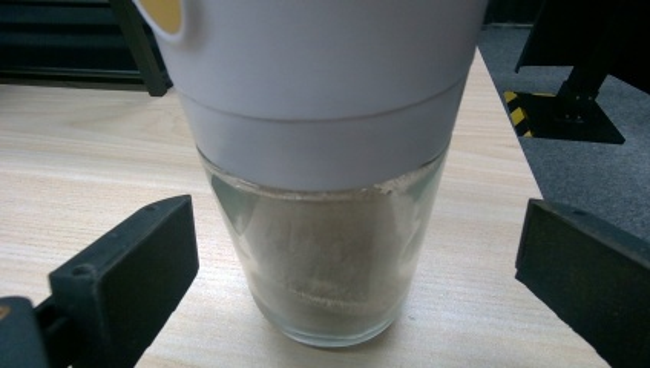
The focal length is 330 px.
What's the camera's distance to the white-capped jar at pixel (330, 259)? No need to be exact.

9 centimeters

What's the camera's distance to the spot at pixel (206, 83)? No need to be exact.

6 centimeters

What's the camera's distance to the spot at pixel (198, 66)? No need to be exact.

6 centimeters

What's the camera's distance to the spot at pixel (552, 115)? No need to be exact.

135 centimeters

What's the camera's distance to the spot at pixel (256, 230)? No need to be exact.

9 centimeters

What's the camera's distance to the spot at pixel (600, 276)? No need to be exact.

7 centimeters

